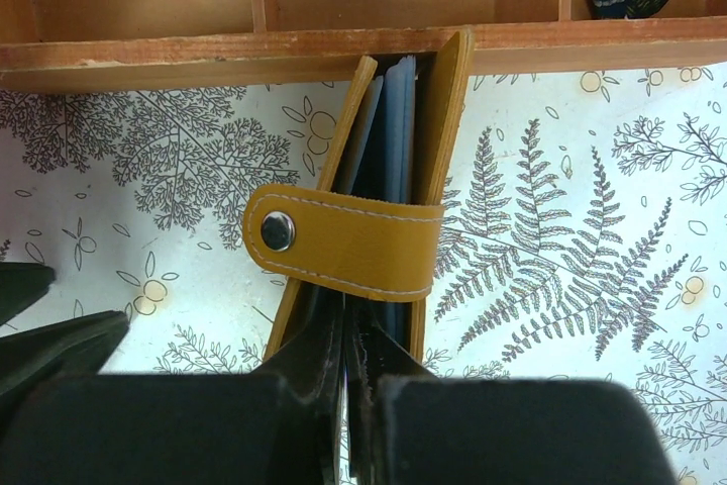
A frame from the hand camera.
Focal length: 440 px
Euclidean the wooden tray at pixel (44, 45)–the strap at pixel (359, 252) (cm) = 9.9
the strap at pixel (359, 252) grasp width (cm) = 2.1
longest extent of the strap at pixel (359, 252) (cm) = 4.6
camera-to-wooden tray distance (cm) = 11.2
